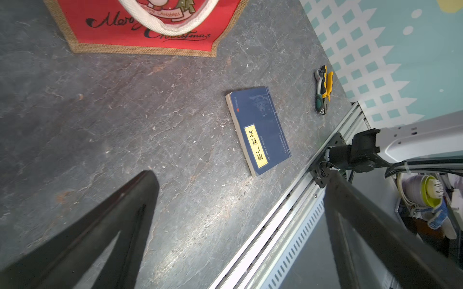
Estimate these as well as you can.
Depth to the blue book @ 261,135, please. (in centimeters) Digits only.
36.1
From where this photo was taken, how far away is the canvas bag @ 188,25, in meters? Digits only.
0.229
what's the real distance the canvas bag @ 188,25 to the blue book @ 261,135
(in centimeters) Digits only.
23.3
